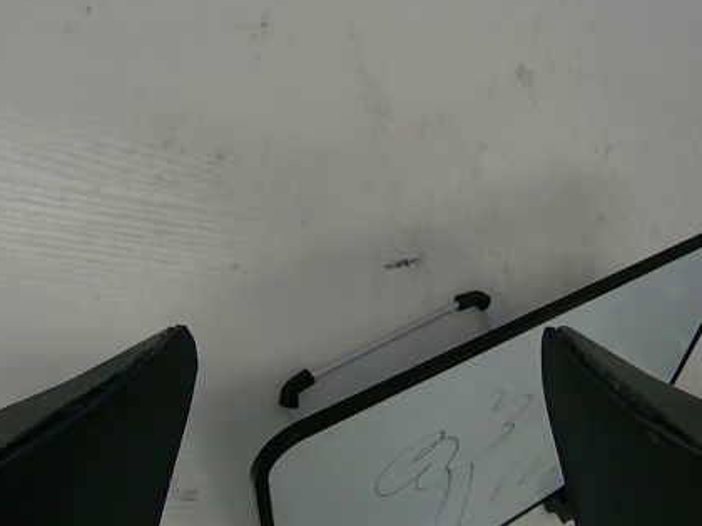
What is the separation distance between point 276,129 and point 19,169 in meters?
0.14

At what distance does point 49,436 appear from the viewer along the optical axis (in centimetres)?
8.9

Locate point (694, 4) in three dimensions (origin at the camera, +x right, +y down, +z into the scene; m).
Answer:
(0.300, -0.226, 0.553)

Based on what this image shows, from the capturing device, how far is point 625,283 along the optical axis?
0.29 metres

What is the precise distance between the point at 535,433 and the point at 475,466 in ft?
0.14

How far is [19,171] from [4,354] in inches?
3.70

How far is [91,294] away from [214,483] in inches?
4.97

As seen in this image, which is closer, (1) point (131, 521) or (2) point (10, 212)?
(1) point (131, 521)

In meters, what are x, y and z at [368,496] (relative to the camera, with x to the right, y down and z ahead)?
(0.008, 0.102, 0.284)

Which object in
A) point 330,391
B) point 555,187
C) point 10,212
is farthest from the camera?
point 555,187

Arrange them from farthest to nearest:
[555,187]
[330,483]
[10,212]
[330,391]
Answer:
[555,187] > [330,391] > [10,212] > [330,483]

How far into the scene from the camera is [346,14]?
16.68 inches

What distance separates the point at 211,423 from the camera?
0.38m

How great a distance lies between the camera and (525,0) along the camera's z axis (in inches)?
18.94

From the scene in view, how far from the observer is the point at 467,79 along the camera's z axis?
1.505ft

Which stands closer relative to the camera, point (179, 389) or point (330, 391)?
point (179, 389)

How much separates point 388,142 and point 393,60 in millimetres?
56

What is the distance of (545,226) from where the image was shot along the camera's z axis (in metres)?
0.48

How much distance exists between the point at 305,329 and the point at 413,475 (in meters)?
0.13

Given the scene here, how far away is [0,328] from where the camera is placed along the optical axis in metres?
0.34

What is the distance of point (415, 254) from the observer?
437 mm

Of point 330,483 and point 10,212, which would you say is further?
point 10,212

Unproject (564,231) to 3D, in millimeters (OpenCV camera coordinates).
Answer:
(160, -24, 485)
